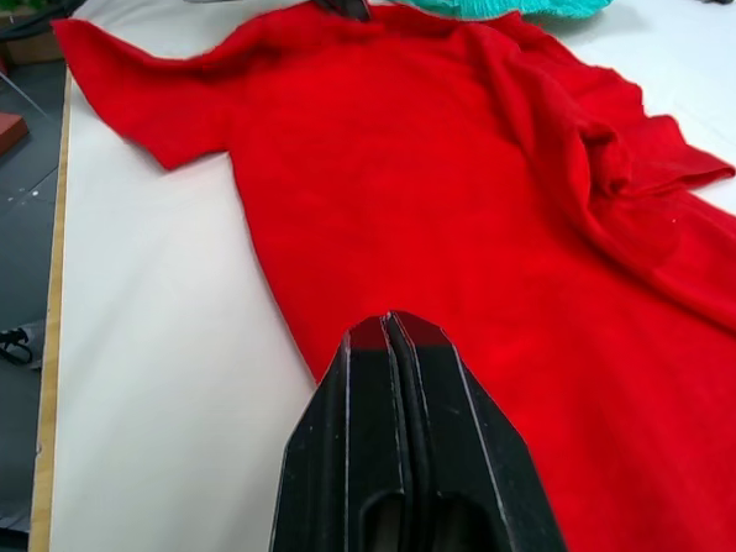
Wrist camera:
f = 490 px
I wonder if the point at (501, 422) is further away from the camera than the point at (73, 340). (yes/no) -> no
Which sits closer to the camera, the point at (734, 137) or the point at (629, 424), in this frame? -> point at (629, 424)
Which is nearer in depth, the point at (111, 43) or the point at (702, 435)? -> point at (702, 435)
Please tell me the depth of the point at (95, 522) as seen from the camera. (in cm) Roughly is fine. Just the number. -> 13
